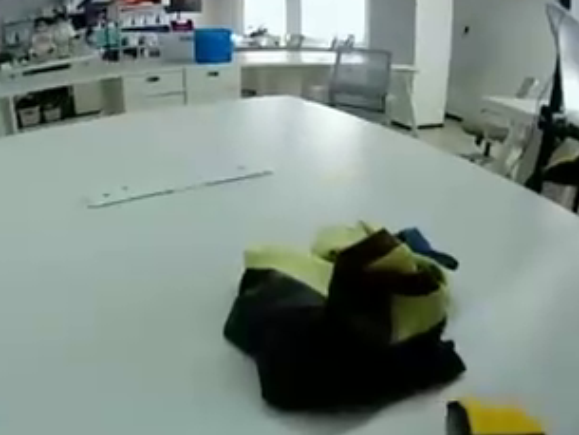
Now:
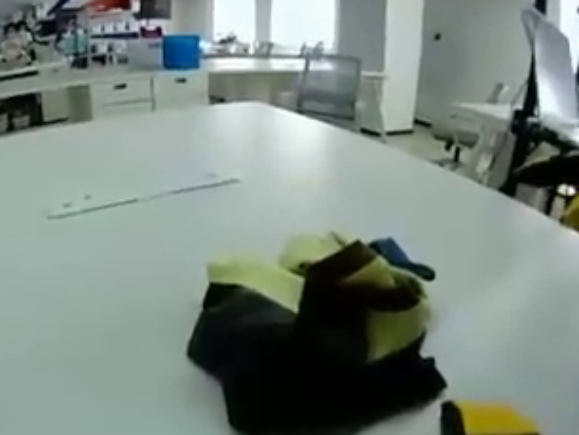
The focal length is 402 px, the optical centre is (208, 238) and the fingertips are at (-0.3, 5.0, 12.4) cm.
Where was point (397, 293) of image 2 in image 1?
[419, 278]
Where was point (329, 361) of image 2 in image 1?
[355, 342]
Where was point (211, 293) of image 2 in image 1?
[247, 278]
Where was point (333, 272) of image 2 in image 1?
[360, 258]
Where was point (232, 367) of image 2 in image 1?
[265, 349]
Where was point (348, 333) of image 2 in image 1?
[373, 316]
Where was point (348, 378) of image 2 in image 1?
[373, 359]
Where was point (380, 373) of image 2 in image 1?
[403, 354]
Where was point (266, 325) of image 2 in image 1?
[299, 308]
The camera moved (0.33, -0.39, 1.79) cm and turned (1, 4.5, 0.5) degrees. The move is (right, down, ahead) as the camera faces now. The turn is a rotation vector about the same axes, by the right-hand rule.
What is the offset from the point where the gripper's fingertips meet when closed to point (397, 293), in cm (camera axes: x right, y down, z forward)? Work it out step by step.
Same point in image 1: (419, 278)
Lens distortion: too large to triangulate
Depth ≈ 24.0 cm
Right of the camera ≈ 12.4 cm
Down from the camera ≈ 3.6 cm
From the fingertips = (right, down, depth) − fingertips = (12.4, 3.6, 24.0) − (-0.3, 5.0, 12.4) = (12.7, -1.4, 11.6) cm
Between the fingers? no
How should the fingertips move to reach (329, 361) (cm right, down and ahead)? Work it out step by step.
Same point in image 1: (355, 342)
Lens distortion: too large to triangulate
Depth ≈ 23.2 cm
Right of the camera ≈ 7.4 cm
Down from the camera ≈ 7.6 cm
From the fingertips = (right, down, depth) − fingertips = (7.4, 7.6, 23.2) − (-0.3, 5.0, 12.4) = (7.7, 2.6, 10.8) cm
Between the fingers? no
